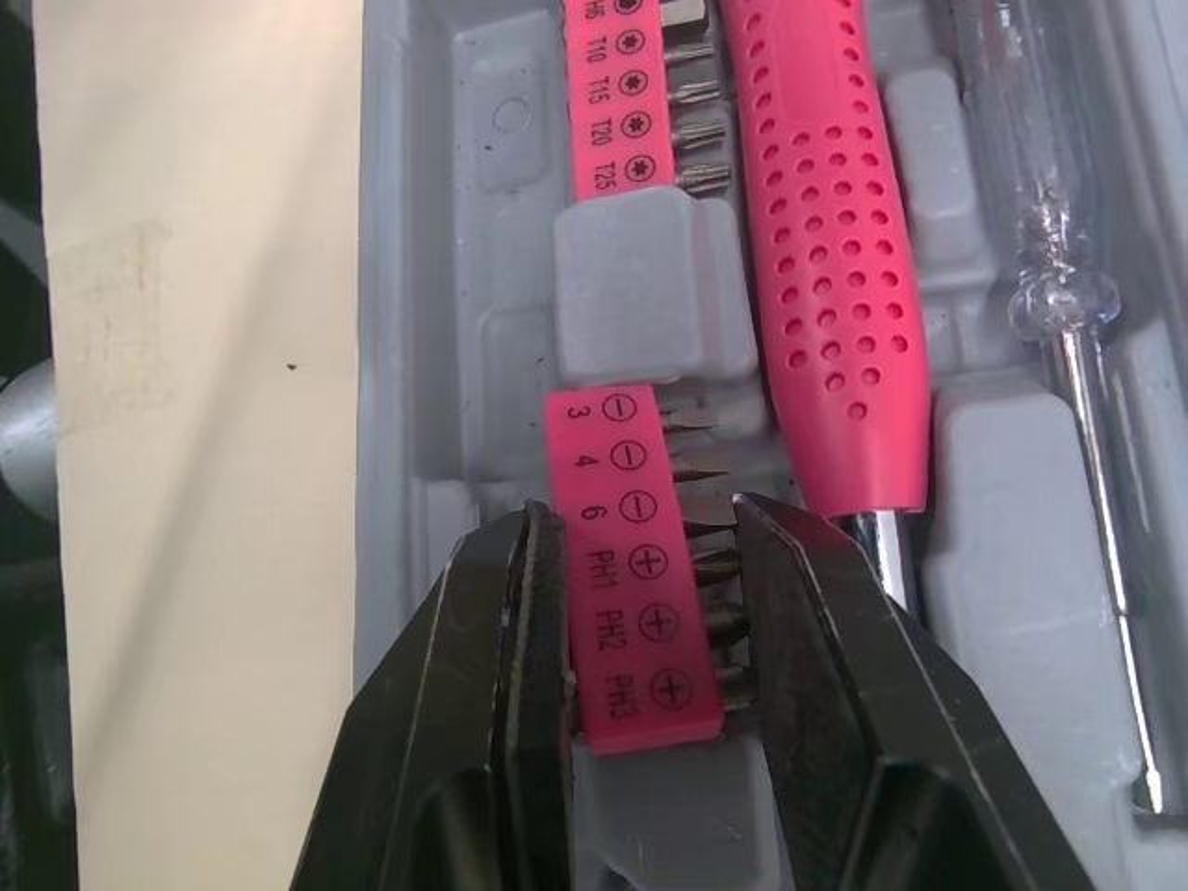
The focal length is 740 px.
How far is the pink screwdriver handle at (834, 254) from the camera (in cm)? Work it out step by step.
Real span: about 2.1 cm
Opposite edges: (753, 264), (910, 245)
Span in the image = sqrt((910 - 753)^2 + (264 - 245)^2) = 158 px
Distance = focal length * real span / span in the image = 740 * 2.1 / 158 = 9.8 cm
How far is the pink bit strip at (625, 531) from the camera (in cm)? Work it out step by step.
Real span: about 4.6 cm
Opposite edges: (603, 386), (658, 746)
Span in the image = sqrt((658 - 603)^2 + (746 - 386)^2) = 364 px
Distance = focal length * real span / span in the image = 740 * 4.6 / 364 = 9.4 cm
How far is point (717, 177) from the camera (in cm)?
11.6
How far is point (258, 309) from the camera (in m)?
0.143
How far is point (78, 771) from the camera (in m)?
0.133
